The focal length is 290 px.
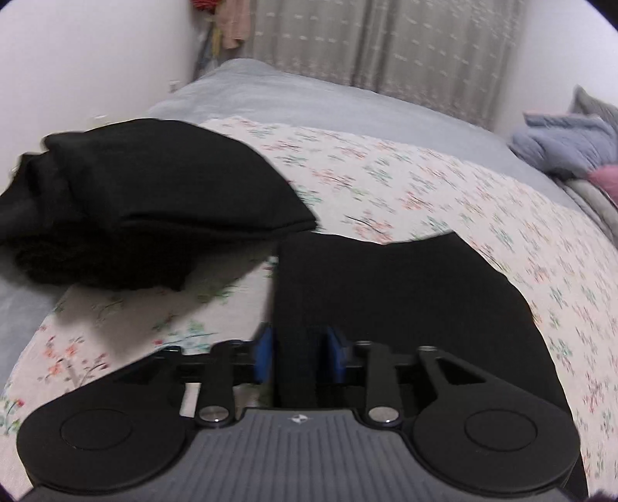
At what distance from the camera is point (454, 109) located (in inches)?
72.13

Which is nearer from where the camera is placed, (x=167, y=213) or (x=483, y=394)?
(x=483, y=394)

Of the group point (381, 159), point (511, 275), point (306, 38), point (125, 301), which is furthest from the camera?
point (306, 38)

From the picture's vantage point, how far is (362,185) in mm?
381

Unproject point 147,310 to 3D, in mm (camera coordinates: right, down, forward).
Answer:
(-115, 36, 190)

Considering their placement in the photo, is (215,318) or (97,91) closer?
(215,318)

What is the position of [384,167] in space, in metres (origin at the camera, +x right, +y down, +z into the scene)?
(0.136, -0.155, 0.439)

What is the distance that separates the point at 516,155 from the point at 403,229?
108.0cm

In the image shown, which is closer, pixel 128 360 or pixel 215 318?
pixel 128 360

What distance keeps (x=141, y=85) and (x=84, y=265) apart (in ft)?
4.910

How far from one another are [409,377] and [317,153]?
407 millimetres

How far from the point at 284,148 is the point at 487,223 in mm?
341

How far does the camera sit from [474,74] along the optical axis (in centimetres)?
159.8

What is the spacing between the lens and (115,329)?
17.1 centimetres

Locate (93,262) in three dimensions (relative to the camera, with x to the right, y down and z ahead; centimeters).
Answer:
(-14.7, 0.1, 16.4)

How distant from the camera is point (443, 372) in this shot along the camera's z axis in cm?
8.3

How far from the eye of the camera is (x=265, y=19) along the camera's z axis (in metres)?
1.481

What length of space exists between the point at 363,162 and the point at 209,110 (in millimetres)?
378

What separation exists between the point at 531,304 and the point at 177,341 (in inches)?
14.70

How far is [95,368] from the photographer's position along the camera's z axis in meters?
0.144

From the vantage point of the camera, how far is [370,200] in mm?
355

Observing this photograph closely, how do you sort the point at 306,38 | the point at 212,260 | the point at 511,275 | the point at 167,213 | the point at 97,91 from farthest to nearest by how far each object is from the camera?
the point at 306,38 > the point at 97,91 > the point at 511,275 > the point at 212,260 > the point at 167,213

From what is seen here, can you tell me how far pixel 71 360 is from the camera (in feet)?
0.461
